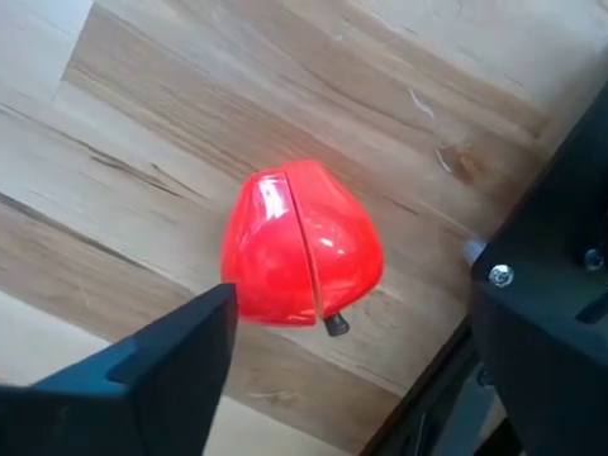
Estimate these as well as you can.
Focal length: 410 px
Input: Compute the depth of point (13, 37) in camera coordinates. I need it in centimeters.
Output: 15.7
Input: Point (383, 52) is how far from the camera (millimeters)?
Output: 159
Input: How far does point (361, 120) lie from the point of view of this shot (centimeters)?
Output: 16.7
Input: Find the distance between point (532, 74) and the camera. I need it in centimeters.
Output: 16.2
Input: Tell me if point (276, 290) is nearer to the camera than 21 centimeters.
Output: Yes.
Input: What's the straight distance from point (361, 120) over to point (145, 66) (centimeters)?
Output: 8.7
